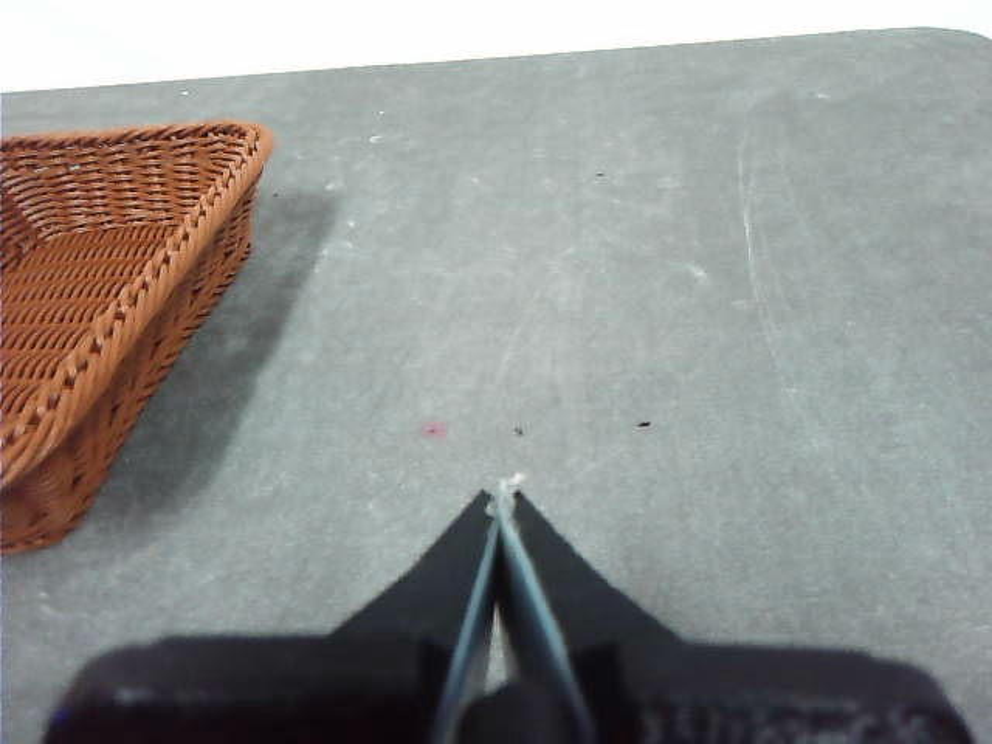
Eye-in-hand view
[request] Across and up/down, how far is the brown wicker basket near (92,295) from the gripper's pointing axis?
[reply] 225 mm to the left, 28 mm down
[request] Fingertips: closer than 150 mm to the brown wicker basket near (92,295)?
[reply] no
